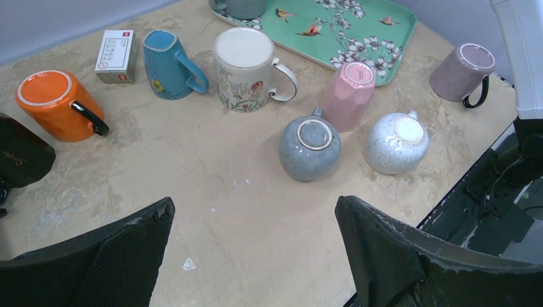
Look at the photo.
[request] How big is the sideways gap from the hand to the yellow flower located at (155,82), and which way in inches? Round it.
[reply] Left 8 inches.
[request] How much more must the gripper move forward for its fingers to be level with the pink mug located at (351,86) in inches? Round it.
[reply] 11 inches.
[request] what's the forward distance to the yellow flower located at (155,82) from the fingertips along the approach axis
(in inches) Round it.
[reply] 13 inches.
[request] How far left/right must the TCP travel to sit in line with the pink mug located at (351,86) in inches? Round it.
[reply] Right 5 inches.
